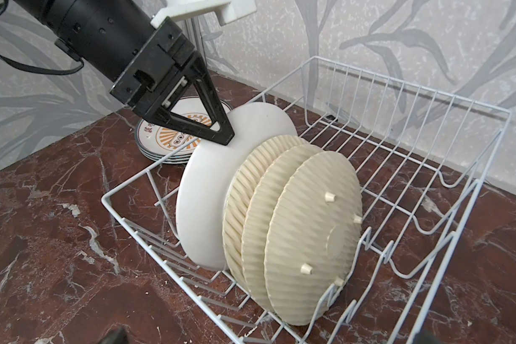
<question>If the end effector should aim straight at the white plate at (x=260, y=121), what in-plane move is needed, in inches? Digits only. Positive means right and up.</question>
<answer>-0.4, 0.1</answer>
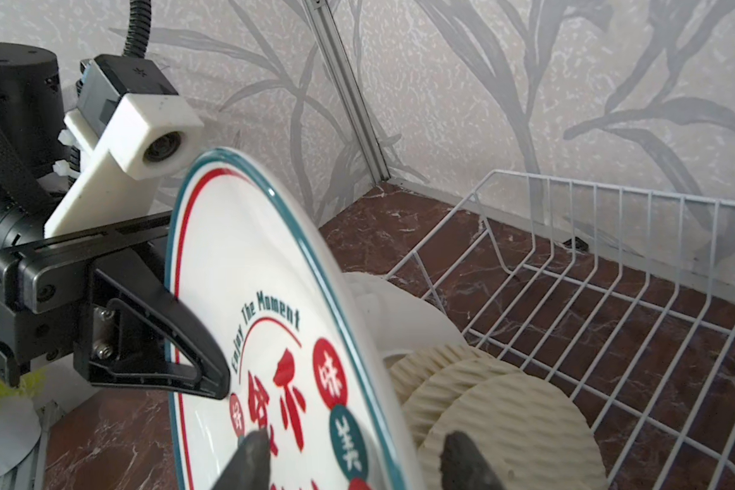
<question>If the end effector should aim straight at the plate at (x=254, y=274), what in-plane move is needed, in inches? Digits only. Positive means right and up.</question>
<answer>-1.4, 0.0</answer>
